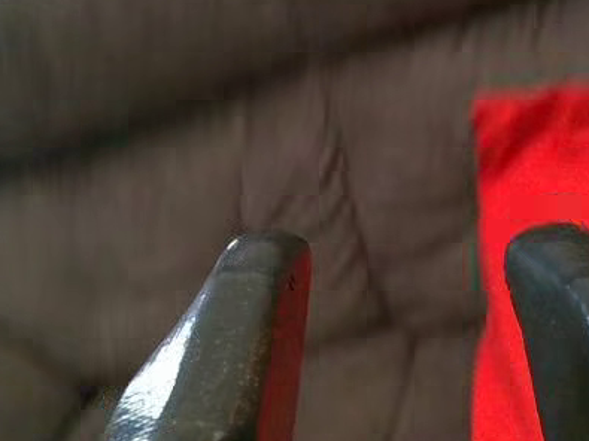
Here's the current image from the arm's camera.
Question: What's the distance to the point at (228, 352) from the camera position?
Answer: Around 65 millimeters.

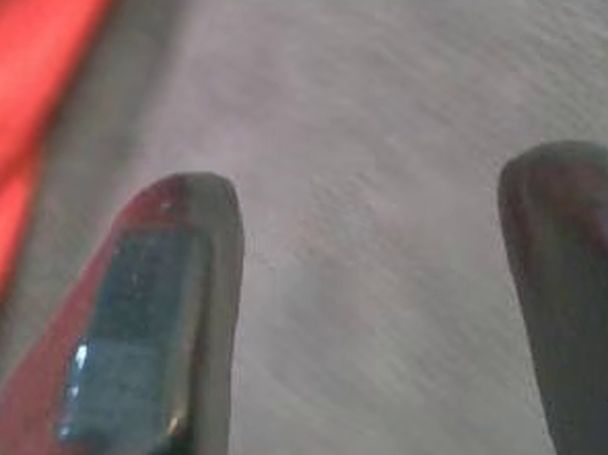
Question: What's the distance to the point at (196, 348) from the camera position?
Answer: Around 61 millimeters.

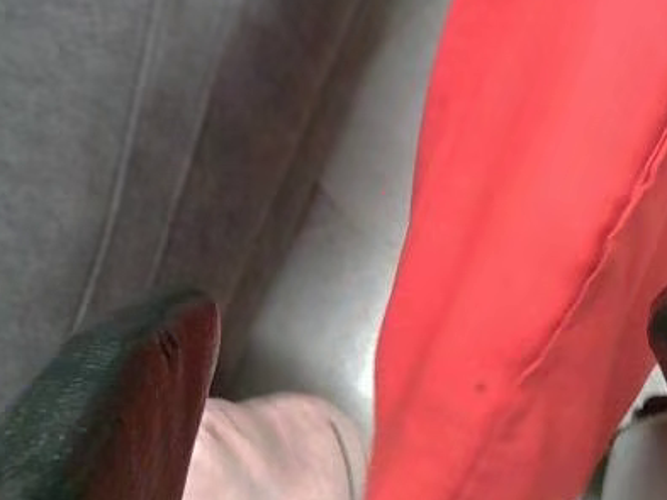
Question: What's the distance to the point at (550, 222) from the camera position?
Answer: Around 114 millimeters.

